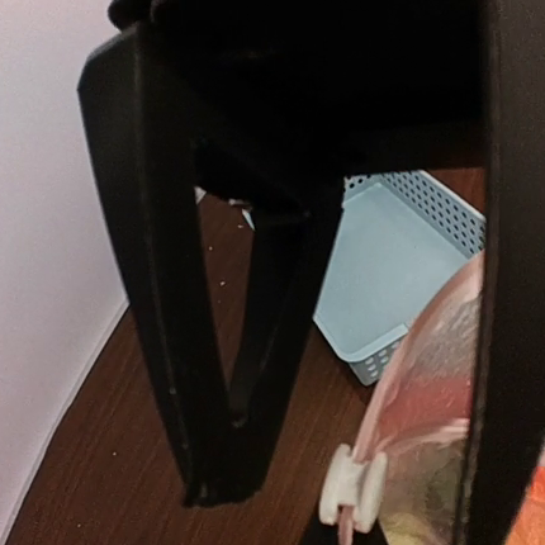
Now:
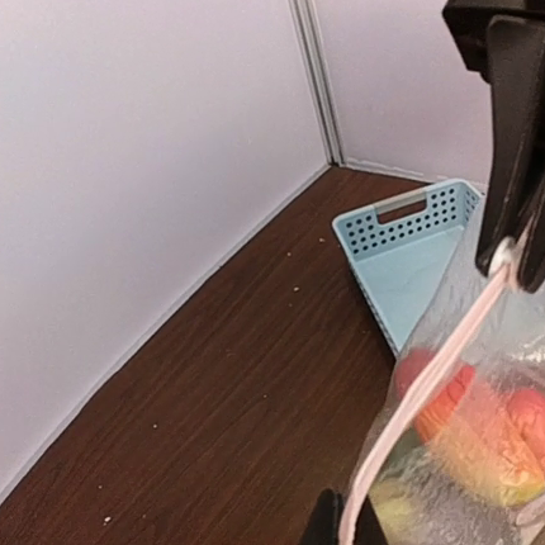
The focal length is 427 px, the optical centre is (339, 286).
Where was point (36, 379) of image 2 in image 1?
out of view
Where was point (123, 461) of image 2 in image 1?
[94, 496]
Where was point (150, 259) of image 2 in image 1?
[74, 286]
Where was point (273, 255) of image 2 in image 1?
hidden
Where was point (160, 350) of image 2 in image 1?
[104, 375]
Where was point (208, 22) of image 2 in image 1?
[82, 32]
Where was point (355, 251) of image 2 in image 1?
hidden
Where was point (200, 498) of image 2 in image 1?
[171, 517]
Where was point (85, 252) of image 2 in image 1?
[9, 297]
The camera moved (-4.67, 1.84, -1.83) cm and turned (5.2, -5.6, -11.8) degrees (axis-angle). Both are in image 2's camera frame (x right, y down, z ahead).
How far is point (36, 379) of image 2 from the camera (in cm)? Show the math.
In image 1: out of view, so can't triangulate
Depth ≈ 49.1 cm
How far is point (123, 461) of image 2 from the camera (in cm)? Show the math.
In image 1: (94, 496)
Lens distortion: too large to triangulate
Depth ≈ 46.2 cm
